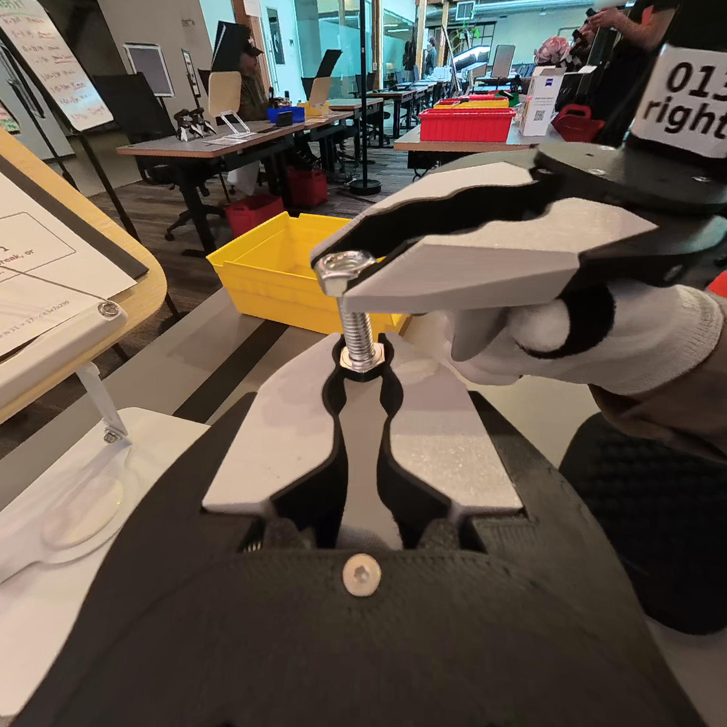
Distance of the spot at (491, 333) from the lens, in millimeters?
123
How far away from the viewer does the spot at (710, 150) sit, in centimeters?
12.0
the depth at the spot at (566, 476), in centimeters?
28.2
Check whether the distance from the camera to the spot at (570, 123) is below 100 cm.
No
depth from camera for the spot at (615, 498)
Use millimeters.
263
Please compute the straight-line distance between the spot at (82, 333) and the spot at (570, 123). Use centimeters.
259.5
